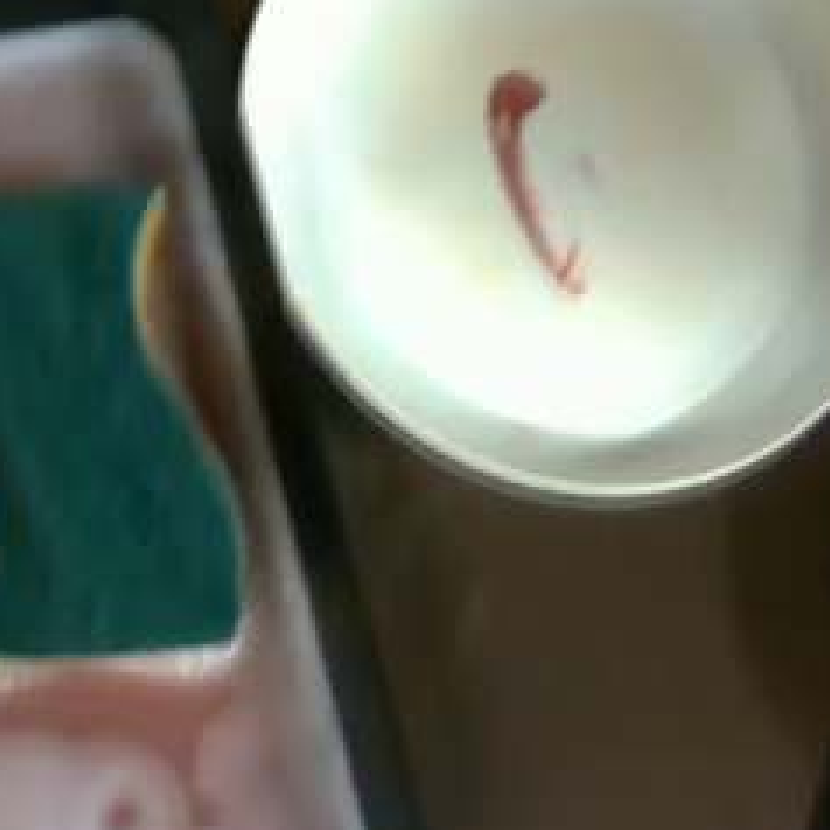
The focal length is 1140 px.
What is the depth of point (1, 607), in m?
0.247
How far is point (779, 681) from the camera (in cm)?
29.5
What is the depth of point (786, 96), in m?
0.326
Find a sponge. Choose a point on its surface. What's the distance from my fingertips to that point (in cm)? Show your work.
Where the fingertips would meet: at (252, 797), depth ≈ 9.5 cm
Sponge: at (15, 271), depth ≈ 26.5 cm
Ahead = object depth − fingertip depth = 26.5 − 9.5 = 17.0 cm
Right of the fingertips ≈ -5.7 cm
Down from the fingertips ≈ -6.3 cm
Straight-line distance = √(ahead² + right² + down²) = √(17.0² + (-5.7)² + (-6.3)²) = 19.0 cm
